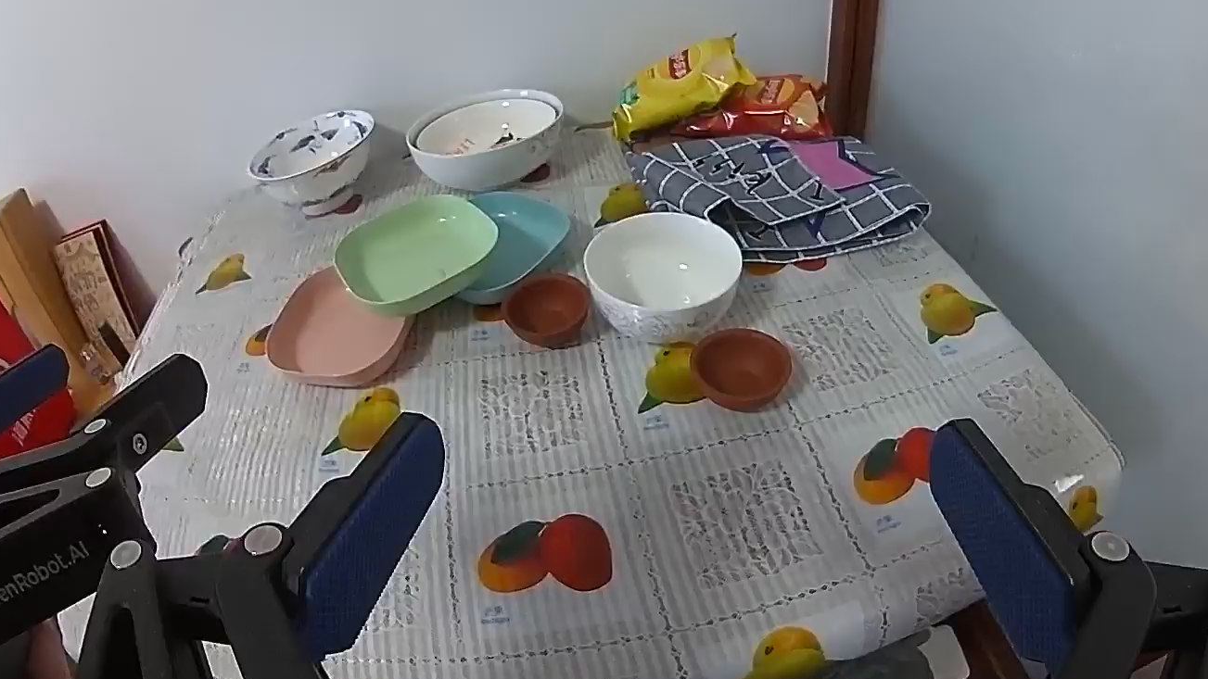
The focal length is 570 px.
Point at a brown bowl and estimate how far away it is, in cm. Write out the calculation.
Location: (740, 368)
Endpoints: (692, 370), (791, 370)
Size in pixels = 791 - 692 = 99 px
Physical size ≈ 7.0 cm
Depth = focal length · physical size / size in pixels = 570 · 7.0 / 99 = 40.3 cm
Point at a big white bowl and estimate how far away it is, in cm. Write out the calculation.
Location: (663, 271)
Endpoints: (587, 277), (738, 277)
Size in pixels = 738 - 587 = 151 px
Physical size ≈ 11.8 cm
Depth = focal length · physical size / size in pixels = 570 · 11.8 / 151 = 44.5 cm
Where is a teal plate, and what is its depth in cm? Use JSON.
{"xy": [534, 230], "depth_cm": 55.3}
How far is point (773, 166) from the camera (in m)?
0.600
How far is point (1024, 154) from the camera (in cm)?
54.5
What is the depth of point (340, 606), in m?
0.061
